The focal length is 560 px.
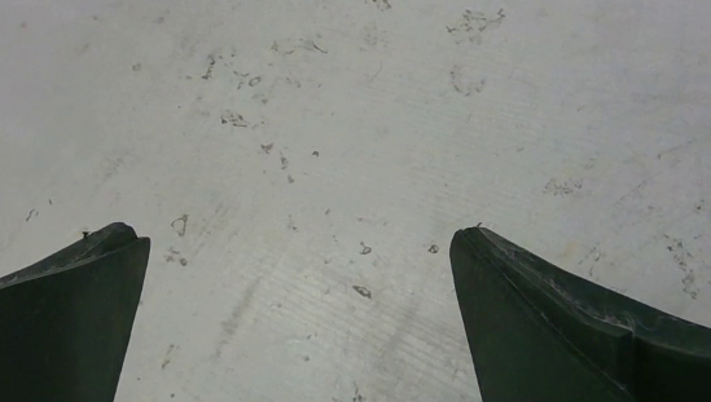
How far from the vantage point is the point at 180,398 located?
0.30m

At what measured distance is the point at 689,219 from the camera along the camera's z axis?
29.7 centimetres

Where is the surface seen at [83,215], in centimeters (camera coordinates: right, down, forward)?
(-17.9, 1.0, 35.8)

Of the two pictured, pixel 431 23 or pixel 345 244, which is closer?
pixel 345 244

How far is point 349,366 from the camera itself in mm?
293

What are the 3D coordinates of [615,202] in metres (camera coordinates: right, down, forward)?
(0.136, 0.000, 0.307)

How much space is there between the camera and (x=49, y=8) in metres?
0.45

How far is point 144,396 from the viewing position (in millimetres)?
302

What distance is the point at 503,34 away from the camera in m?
0.36

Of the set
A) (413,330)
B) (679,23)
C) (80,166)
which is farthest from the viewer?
(80,166)

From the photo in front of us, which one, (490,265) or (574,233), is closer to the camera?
(490,265)

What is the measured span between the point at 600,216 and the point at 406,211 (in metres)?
0.10

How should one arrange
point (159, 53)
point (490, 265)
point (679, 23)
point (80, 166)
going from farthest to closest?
1. point (159, 53)
2. point (80, 166)
3. point (679, 23)
4. point (490, 265)

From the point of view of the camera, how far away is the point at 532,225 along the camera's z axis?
12.15 inches

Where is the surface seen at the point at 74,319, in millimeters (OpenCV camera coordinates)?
(-53, 22, 103)

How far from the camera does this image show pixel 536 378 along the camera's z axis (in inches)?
4.01

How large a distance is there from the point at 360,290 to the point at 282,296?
0.04 meters

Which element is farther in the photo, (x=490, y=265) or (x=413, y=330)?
(x=413, y=330)

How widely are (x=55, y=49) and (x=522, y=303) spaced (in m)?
0.45

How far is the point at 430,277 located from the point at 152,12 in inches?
11.91

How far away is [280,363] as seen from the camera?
11.76 inches

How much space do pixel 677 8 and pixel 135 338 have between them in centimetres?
37.9

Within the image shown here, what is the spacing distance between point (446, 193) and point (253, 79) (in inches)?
6.15
